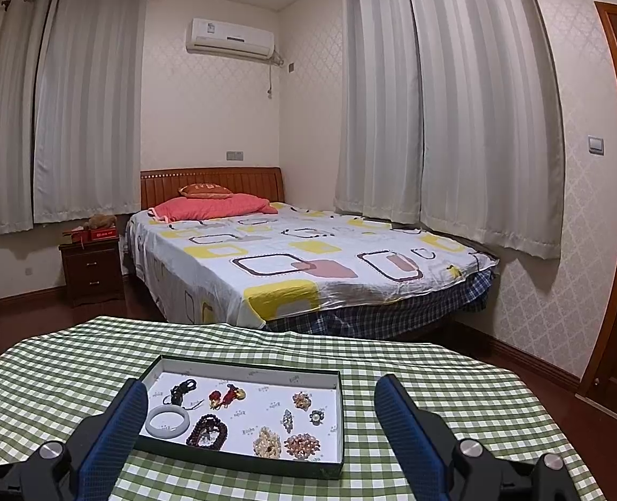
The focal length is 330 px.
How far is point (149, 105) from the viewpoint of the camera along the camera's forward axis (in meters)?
2.383

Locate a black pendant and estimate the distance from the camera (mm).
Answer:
(183, 390), 480 mm

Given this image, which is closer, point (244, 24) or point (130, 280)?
point (130, 280)

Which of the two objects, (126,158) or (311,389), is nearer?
(311,389)

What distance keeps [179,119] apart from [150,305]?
5.407ft

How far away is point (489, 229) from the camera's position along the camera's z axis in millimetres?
1539

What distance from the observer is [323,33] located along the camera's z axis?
97.69 inches

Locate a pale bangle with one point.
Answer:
[168, 420]

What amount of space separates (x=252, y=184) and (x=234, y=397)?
108.37 inches

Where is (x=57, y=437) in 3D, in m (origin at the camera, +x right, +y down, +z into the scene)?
(-0.368, 0.270, 0.318)

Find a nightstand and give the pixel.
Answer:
(92, 272)

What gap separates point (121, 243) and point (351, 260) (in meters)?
2.012

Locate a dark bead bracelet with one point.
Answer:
(207, 431)

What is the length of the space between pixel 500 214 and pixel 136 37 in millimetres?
2903

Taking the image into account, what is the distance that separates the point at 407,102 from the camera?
184.4cm

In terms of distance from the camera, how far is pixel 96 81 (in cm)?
195.6

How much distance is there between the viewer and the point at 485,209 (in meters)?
1.540

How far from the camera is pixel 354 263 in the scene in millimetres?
1176

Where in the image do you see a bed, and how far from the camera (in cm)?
(296, 261), 110.5 cm

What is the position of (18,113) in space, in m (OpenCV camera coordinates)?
(-2.116, -1.184, 1.599)

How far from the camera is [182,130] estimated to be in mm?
2624

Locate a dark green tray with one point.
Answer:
(326, 468)

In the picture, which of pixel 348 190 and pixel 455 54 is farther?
pixel 348 190
